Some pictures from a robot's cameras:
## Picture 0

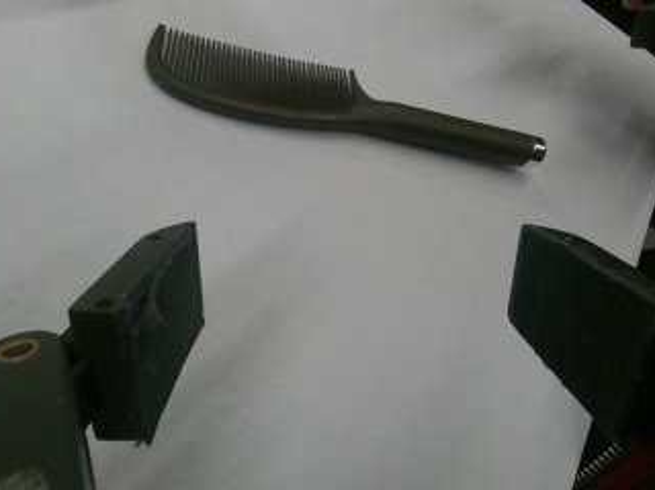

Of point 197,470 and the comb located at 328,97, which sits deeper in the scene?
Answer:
the comb located at 328,97
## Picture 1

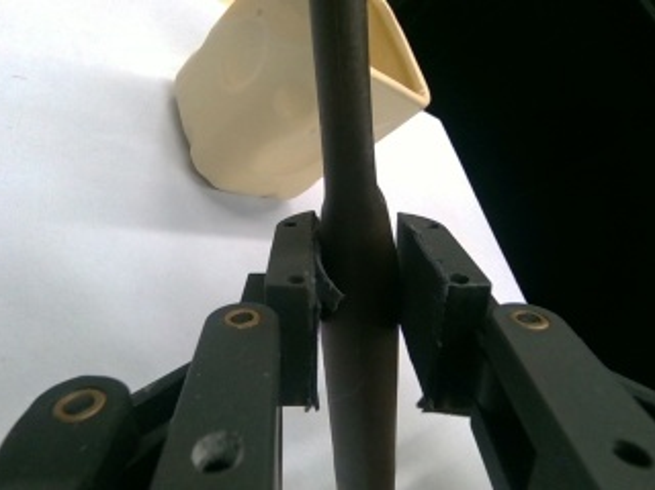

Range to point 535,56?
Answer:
about 1204 mm
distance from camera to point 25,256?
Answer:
about 158 mm
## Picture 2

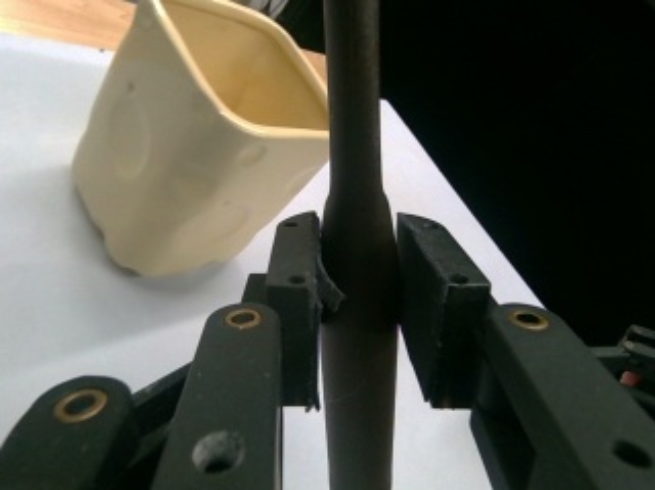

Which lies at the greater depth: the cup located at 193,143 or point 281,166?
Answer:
point 281,166
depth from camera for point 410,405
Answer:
about 294 mm
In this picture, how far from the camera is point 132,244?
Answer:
about 196 mm
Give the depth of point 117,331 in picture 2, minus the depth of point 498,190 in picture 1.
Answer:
-1065 mm
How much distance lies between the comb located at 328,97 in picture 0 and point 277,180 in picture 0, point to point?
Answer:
about 63 mm
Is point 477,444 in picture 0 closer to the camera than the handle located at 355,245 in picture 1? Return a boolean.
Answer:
false
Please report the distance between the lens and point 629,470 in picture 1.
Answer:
about 46 mm
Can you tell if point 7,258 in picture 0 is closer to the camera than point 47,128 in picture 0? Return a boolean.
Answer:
true
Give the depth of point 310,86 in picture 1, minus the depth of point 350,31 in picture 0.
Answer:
-99 mm
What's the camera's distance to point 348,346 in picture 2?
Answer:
about 99 mm
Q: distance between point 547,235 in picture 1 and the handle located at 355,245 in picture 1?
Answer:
about 1214 mm
